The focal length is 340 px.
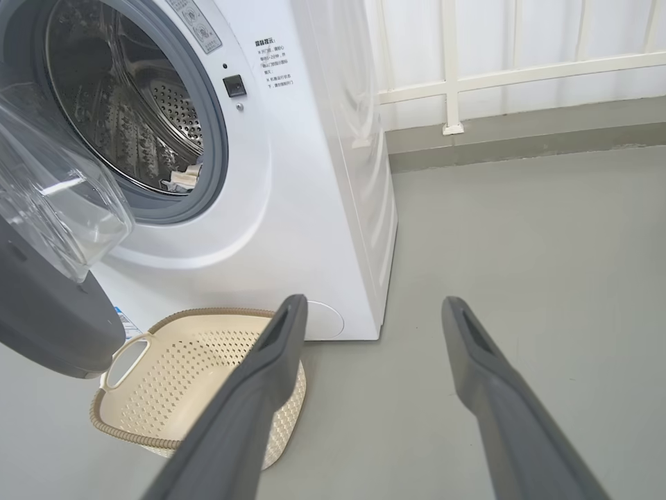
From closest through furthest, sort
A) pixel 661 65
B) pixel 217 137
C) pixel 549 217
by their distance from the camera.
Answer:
pixel 217 137
pixel 549 217
pixel 661 65

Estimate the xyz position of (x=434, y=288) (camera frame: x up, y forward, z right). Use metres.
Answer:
(-0.077, 0.662, 0.202)

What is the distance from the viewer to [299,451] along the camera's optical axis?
0.482 meters

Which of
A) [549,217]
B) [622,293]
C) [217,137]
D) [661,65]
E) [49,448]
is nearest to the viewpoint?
[217,137]

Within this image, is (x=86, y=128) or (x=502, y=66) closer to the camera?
(x=86, y=128)

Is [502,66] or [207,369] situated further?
[502,66]

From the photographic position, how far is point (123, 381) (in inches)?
21.33

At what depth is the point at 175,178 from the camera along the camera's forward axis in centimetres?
59.3

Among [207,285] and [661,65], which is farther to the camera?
[661,65]

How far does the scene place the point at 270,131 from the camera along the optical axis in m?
0.393

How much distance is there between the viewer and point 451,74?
0.976 m

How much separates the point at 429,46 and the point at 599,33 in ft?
1.574

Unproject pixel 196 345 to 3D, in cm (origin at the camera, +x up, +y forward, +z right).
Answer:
(-17.1, 63.0, -24.2)

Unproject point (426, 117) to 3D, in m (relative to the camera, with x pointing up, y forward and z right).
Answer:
(0.448, 1.127, 0.317)

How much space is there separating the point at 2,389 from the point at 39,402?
154mm

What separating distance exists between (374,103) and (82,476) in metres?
0.796

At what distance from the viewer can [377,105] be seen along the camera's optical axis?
0.671 meters

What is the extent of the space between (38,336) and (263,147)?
0.922ft

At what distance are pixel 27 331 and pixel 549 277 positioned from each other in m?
0.713

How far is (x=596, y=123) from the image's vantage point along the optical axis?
35.95 inches

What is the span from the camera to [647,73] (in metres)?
0.941

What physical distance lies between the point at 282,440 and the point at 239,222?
1.014ft

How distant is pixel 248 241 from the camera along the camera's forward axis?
19.76 inches
